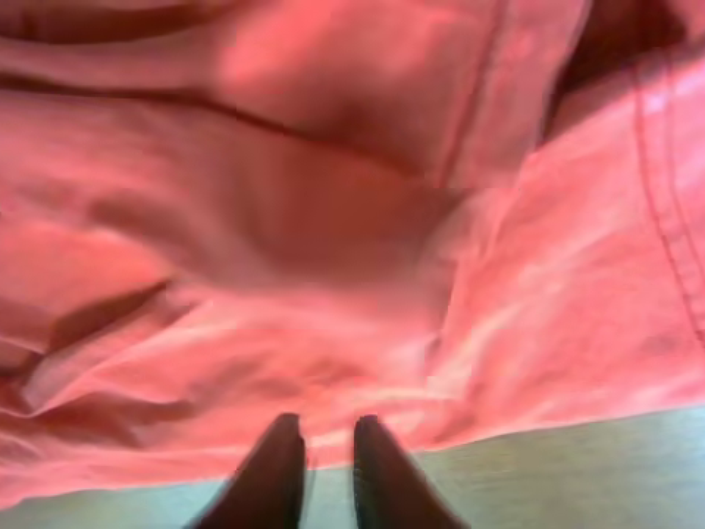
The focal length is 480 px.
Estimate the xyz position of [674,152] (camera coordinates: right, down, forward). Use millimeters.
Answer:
(85, -30, 130)

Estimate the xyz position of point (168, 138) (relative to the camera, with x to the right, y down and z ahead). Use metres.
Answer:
(-0.064, -0.043, 0.161)

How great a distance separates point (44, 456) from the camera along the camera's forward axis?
25.8 centimetres

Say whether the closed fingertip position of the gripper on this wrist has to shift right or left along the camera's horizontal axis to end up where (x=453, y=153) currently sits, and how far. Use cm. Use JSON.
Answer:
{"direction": "right", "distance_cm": 3.6}

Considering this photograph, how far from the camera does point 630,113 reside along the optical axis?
0.406 ft

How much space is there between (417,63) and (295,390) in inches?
5.69

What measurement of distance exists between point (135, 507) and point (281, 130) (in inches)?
11.37

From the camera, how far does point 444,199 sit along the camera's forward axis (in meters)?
0.150

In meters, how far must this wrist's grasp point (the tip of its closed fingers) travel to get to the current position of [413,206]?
0.083

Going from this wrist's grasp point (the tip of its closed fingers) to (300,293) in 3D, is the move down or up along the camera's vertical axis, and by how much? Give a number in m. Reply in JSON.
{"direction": "up", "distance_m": 0.024}

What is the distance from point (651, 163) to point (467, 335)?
0.080m

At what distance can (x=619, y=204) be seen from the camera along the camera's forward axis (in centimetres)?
14.3

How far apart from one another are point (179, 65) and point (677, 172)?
0.150m

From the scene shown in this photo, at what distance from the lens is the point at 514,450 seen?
0.691 ft

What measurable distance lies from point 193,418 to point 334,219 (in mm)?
132

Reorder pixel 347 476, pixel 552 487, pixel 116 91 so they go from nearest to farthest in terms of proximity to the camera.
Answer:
pixel 116 91 < pixel 552 487 < pixel 347 476

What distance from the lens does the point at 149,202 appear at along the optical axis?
0.173 m

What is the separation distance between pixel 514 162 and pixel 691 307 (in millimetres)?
75

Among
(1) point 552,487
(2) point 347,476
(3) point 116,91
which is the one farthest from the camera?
(2) point 347,476

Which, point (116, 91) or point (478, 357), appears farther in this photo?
point (478, 357)

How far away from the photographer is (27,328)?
228 millimetres

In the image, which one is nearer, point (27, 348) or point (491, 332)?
point (491, 332)

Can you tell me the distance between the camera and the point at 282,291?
0.562ft

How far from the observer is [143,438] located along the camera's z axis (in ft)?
0.768

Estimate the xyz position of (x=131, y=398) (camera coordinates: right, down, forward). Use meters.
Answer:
(-0.112, 0.068, 0.235)

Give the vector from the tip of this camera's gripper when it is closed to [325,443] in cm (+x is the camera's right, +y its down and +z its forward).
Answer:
(-0.8, 5.1, 13.3)

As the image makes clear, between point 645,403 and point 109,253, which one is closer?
point 645,403
